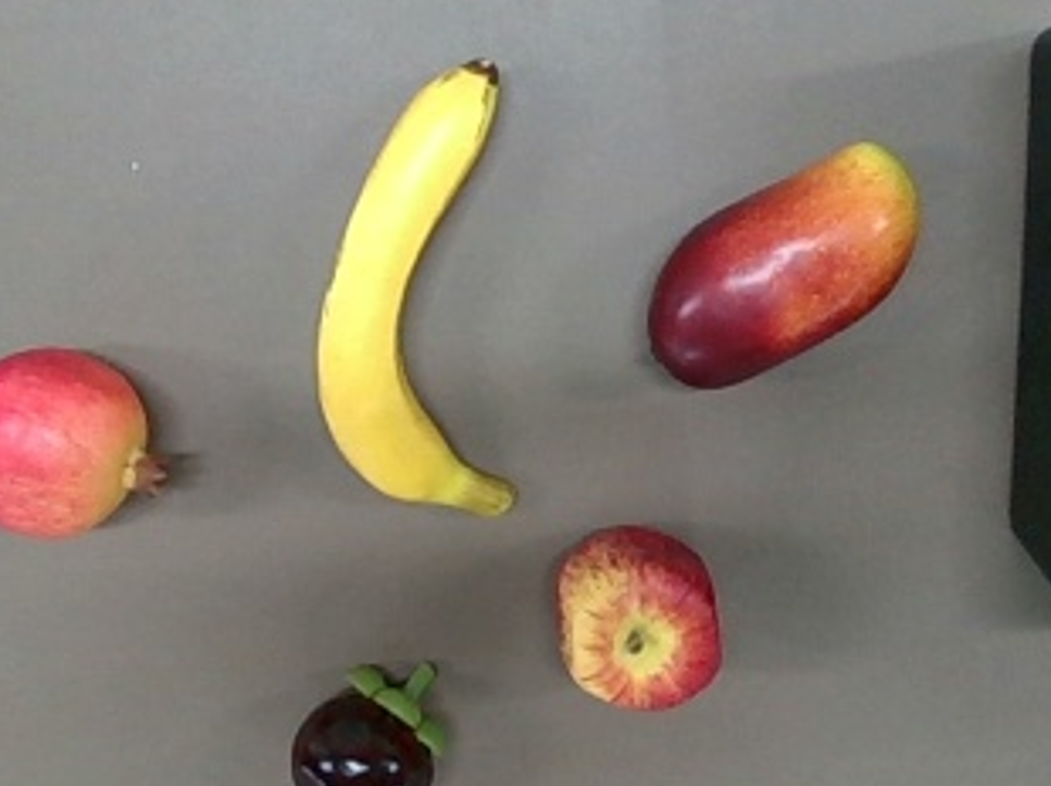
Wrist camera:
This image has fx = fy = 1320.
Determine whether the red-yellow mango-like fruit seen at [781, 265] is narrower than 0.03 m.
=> no
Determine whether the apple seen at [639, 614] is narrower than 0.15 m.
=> yes
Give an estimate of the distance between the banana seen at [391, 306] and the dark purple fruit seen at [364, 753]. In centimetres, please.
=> 18.7 cm
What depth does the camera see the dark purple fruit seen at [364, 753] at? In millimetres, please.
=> 548 mm
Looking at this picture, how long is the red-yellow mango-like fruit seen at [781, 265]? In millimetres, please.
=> 113 mm
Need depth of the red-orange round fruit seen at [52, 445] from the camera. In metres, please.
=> 0.514 m
